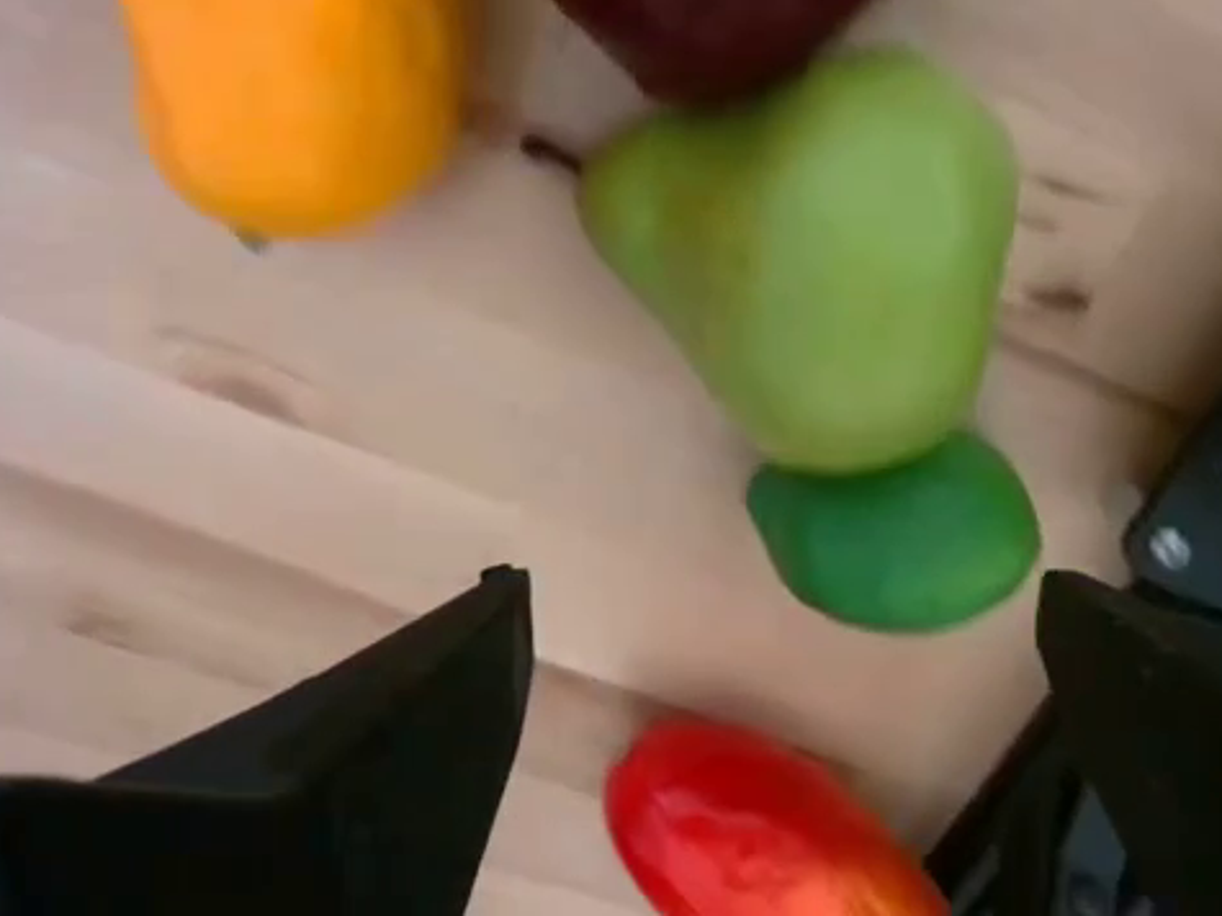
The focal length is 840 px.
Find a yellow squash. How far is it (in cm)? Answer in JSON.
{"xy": [299, 81], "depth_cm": 13.7}
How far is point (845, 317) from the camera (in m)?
0.135
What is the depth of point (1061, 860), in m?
0.223
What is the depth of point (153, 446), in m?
0.219
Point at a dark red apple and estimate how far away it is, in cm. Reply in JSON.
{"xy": [706, 42], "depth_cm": 13.2}
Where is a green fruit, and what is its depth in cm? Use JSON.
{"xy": [796, 217], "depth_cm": 13.1}
